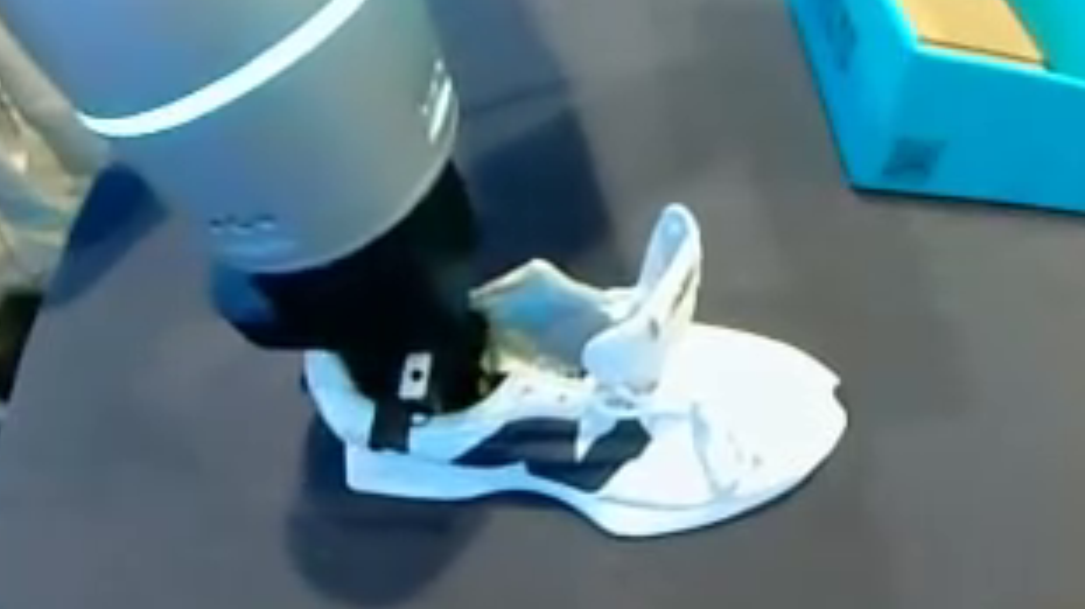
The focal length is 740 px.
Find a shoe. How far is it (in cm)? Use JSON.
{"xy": [652, 421], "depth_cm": 36.4}
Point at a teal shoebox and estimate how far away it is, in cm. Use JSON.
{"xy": [1079, 134], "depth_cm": 44.7}
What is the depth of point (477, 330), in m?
0.36
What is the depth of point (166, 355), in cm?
45.5
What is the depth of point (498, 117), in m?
0.56
